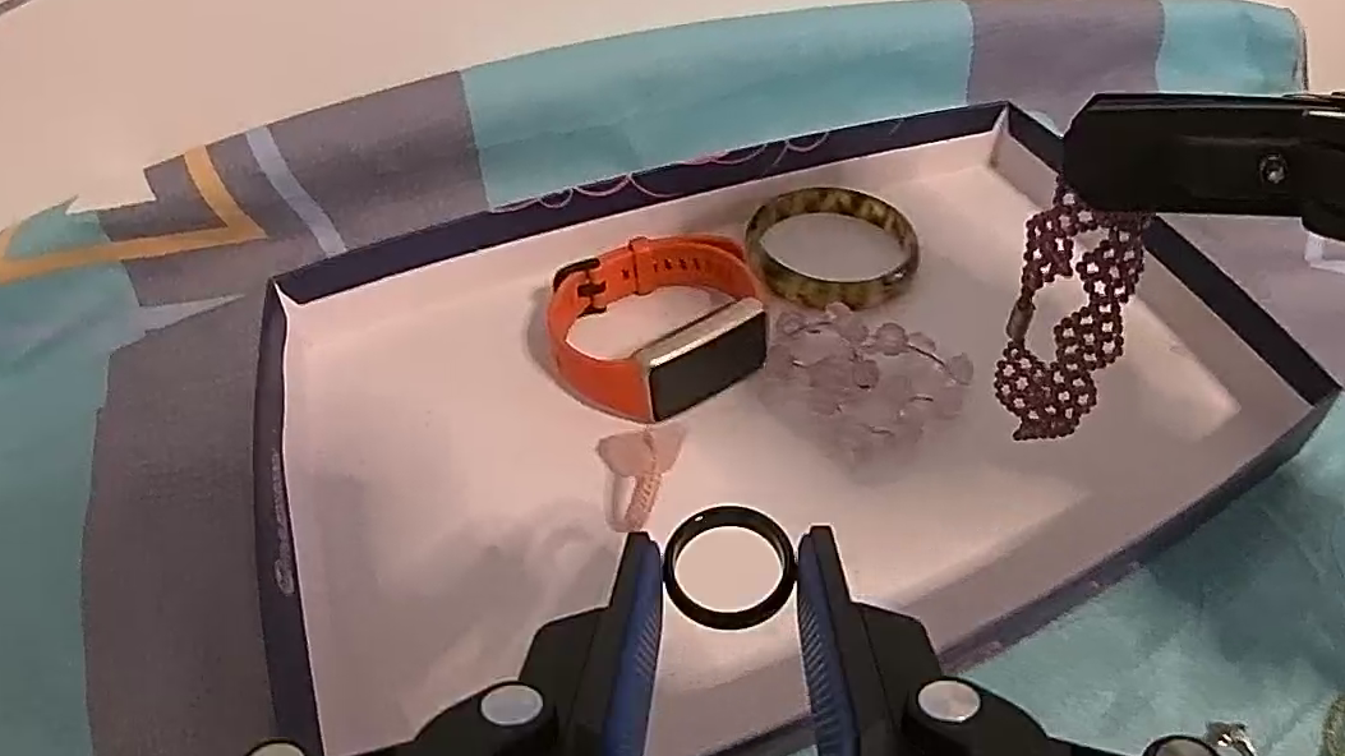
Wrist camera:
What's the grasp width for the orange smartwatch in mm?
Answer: 69
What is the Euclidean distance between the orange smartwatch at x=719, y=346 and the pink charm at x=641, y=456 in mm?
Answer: 37
